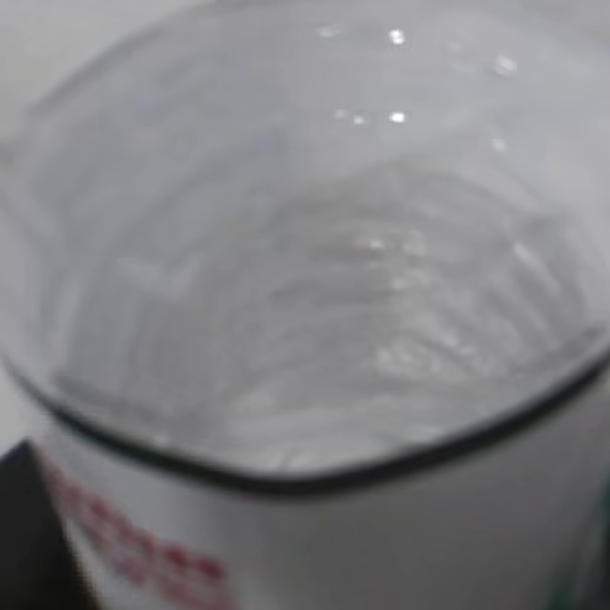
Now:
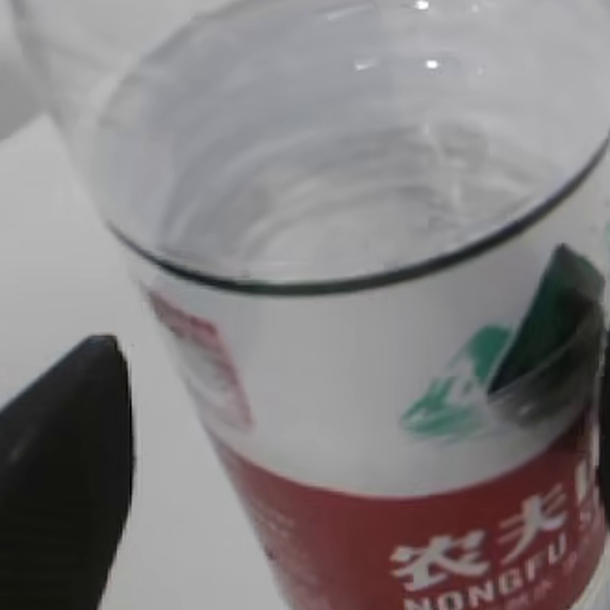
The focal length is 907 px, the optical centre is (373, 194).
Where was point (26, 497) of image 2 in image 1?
on the gripper
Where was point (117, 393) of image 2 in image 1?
on the gripper
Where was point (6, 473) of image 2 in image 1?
on the gripper
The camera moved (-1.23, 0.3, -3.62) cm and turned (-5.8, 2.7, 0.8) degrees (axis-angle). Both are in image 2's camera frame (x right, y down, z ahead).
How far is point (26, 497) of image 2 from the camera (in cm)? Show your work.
Same point in image 1: it moves with the camera, so can't triangulate
Depth by eye ≈ 8.5 cm
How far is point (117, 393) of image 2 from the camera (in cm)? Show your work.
Same point in image 1: it moves with the camera, so can't triangulate
Depth by eye ≈ 11.2 cm
